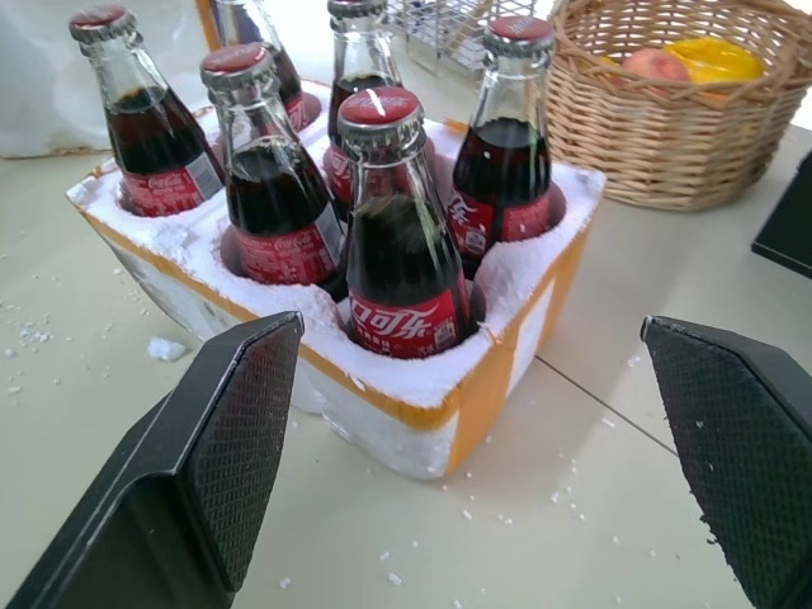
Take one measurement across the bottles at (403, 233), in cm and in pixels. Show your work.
Physical size ≈ 9.8 cm
Edges: (391, 88), (414, 357)
Size in pixels = √((414 - 391)² + (357 - 88)²) = 270 px
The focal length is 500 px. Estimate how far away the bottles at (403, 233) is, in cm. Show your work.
Distance from the camera = focal length × physical size / size in pixels = 500 × 9.8 / 270 = 18.1 cm
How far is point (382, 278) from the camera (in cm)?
17.9
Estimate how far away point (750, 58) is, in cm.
42.2
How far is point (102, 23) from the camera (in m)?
0.217
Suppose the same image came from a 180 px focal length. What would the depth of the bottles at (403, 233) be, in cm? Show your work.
Distance from the camera = focal length × physical size / size in pixels = 180 × 9.8 / 270 = 6.5 cm
